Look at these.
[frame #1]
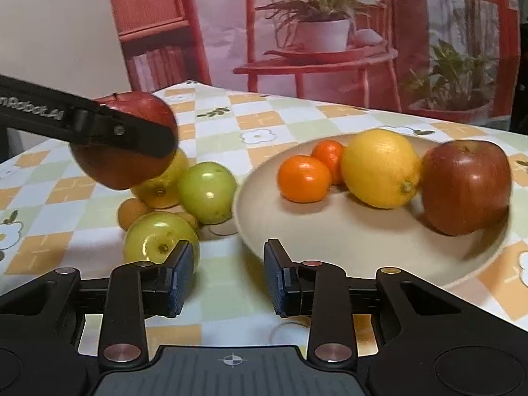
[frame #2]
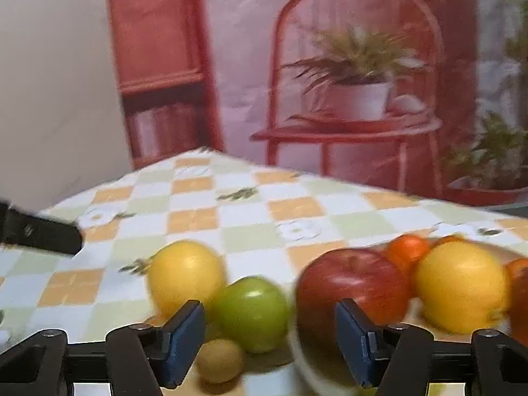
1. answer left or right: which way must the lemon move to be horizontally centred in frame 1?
Left
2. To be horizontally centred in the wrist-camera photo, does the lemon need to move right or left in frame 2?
Left
